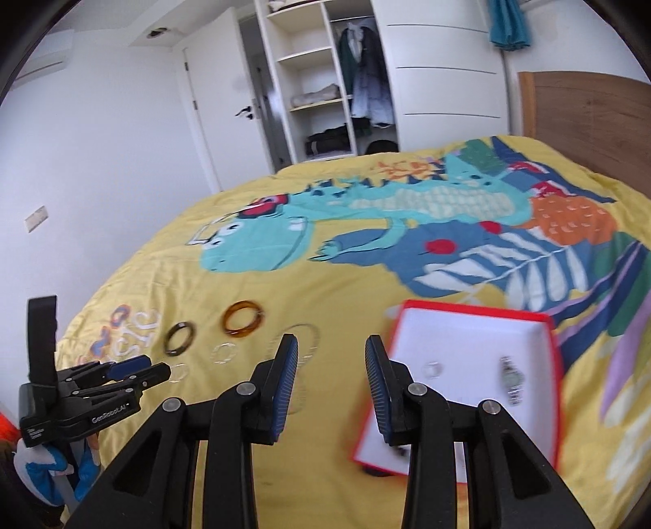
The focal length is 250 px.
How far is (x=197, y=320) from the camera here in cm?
42.2

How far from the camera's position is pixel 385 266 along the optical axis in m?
0.42

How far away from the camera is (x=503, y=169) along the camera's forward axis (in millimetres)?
625

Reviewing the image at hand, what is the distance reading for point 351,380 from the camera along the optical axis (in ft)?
0.91

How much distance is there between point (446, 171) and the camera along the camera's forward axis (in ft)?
2.52

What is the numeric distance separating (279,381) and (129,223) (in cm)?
202.9

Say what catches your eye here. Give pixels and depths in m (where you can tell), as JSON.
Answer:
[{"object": "dark bangle", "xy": [179, 344]}, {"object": "watch", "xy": [511, 379], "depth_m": 0.221}, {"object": "wooden headboard", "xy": [586, 118]}, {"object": "open wardrobe", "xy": [322, 81], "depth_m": 1.525}, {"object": "bedspread", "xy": [366, 252], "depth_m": 0.468}, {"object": "amber bangle", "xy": [243, 324]}]

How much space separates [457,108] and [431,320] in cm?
143.8

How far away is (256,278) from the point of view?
480 mm

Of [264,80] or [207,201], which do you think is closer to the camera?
[207,201]

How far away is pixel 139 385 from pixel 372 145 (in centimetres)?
199.1

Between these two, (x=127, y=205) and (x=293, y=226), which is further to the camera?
(x=127, y=205)

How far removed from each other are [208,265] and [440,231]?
21.15 inches

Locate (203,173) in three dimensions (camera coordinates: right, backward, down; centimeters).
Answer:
(-128.9, -214.3, -105.9)

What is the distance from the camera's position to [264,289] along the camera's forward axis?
0.45 m

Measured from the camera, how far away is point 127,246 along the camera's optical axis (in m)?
1.39

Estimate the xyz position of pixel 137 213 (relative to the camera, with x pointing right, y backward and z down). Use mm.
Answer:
(-1486, -1455, -495)

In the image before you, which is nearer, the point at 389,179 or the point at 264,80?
the point at 389,179
